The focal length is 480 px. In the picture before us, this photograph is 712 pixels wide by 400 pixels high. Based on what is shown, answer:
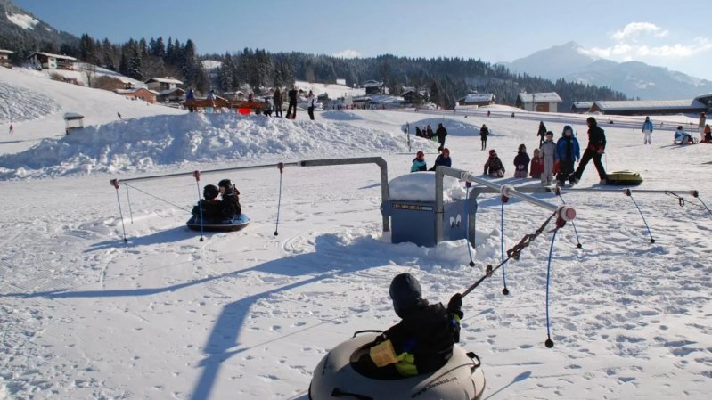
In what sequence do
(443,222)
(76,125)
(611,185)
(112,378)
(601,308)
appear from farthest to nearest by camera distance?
(76,125), (611,185), (443,222), (601,308), (112,378)

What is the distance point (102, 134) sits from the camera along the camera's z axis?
932 inches

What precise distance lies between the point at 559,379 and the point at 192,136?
22.8 metres

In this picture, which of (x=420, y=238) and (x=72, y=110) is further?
(x=72, y=110)

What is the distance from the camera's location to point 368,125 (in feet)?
120

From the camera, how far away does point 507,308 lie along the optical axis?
18.7 ft

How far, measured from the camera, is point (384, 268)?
7.41 metres

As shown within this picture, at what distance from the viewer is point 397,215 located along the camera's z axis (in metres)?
8.52

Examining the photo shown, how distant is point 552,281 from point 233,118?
2224 cm

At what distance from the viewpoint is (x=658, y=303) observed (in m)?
5.58

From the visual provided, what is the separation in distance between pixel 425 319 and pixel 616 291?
12.3 feet

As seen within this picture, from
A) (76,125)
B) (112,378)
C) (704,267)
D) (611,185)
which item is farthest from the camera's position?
(76,125)

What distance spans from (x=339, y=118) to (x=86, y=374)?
1578 inches

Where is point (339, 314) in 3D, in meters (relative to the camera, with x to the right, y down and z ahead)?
(-0.19, 1.39, 5.81)

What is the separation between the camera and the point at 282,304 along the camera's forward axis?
618 cm

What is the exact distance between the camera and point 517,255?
5035 millimetres

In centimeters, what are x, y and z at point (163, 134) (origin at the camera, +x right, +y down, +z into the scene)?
(-979, -335, 2431)

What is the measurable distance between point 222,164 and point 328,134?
7114 mm

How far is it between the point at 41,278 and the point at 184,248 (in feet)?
7.36

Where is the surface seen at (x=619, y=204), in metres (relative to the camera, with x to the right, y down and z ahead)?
(6.12, 0.10, 11.09)

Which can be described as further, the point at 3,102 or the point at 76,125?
the point at 3,102

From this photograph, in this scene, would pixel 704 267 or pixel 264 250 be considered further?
pixel 264 250

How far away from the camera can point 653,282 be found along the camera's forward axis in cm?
625
